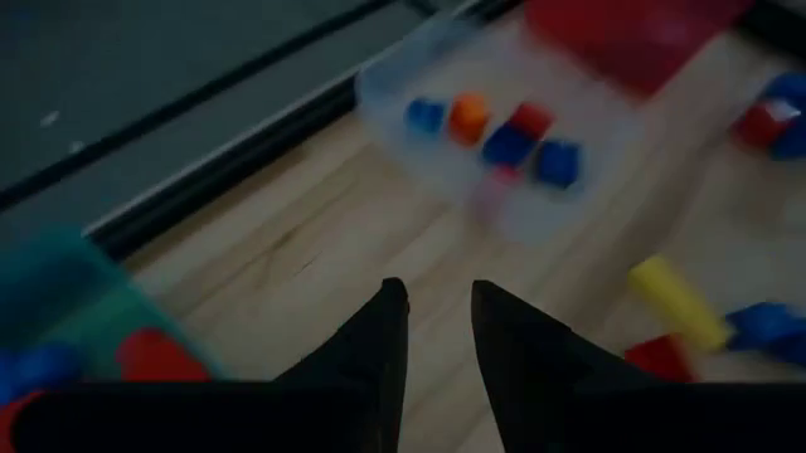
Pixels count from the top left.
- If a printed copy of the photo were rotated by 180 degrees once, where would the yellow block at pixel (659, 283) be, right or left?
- left
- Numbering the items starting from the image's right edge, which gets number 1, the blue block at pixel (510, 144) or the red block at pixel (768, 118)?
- the red block
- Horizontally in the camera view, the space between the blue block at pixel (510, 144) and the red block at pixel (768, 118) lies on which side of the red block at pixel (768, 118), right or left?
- left
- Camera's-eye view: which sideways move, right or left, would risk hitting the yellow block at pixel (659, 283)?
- right
